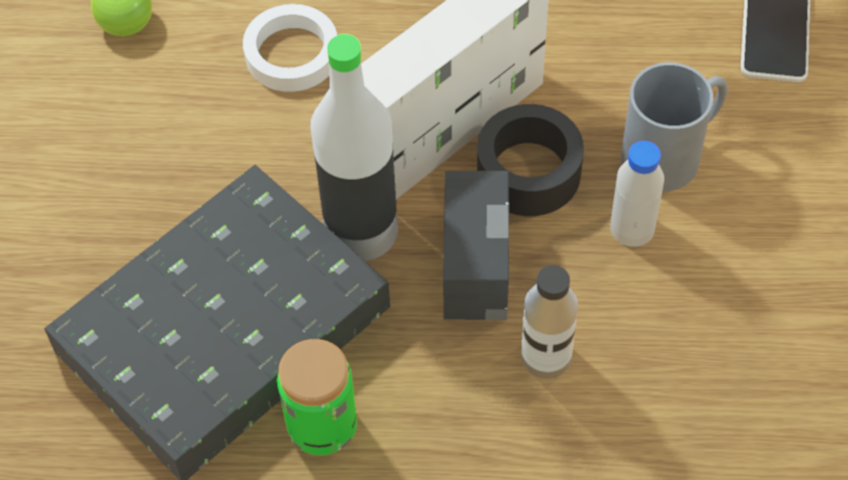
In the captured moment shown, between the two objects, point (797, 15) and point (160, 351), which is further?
point (797, 15)

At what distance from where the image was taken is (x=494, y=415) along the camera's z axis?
1.59 m

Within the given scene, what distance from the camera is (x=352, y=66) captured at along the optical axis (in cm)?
145.7

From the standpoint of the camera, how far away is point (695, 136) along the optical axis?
165.7cm

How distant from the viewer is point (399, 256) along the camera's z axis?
1692 mm

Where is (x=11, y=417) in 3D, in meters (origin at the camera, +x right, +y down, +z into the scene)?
(-0.400, 0.172, 1.604)

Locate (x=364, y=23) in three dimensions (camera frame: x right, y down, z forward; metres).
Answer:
(-0.067, -0.243, 1.855)

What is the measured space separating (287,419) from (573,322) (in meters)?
0.28

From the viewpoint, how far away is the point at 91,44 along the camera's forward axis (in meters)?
1.85

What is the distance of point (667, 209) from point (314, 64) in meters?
0.41

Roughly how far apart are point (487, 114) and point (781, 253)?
339 mm

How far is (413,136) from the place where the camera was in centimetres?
166.5

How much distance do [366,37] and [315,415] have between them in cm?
52.0

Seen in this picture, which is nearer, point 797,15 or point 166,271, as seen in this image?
point 166,271

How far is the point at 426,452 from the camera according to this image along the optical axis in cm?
157.6

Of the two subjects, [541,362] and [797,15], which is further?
[797,15]

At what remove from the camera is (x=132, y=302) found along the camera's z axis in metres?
1.61
